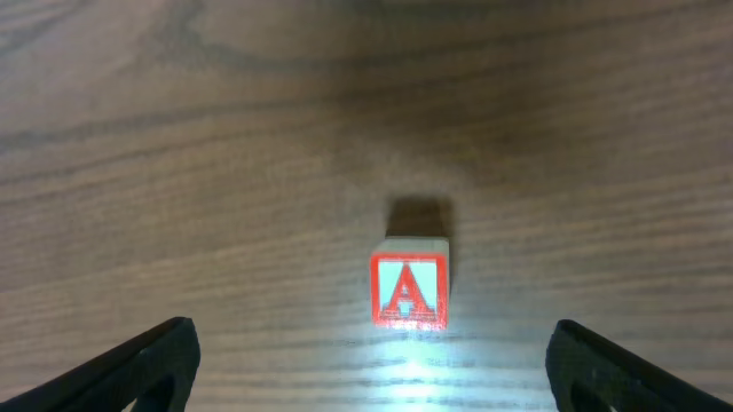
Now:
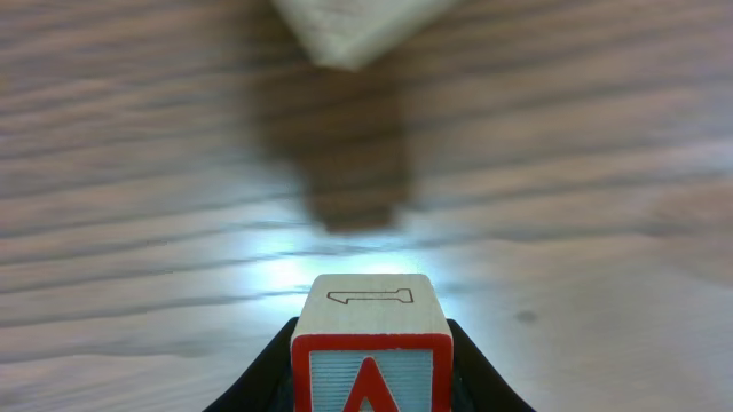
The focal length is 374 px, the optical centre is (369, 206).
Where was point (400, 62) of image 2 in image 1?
out of view
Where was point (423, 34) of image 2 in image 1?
out of view
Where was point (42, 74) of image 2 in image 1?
[582, 267]
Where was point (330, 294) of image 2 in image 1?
moved
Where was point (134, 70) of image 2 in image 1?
[647, 269]
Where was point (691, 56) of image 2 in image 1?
out of view
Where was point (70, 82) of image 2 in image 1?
[599, 273]
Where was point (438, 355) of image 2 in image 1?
on the gripper
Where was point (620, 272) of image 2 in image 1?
out of view
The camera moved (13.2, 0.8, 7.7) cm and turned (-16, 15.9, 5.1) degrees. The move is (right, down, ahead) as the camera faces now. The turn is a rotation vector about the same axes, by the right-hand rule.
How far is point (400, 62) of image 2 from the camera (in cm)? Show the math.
Match in image 1: out of view, so can't triangulate
Depth by eye ~ 10.4 cm
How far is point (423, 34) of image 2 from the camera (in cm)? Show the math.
Match in image 1: out of view, so can't triangulate
Depth by eye ~ 10.2 cm
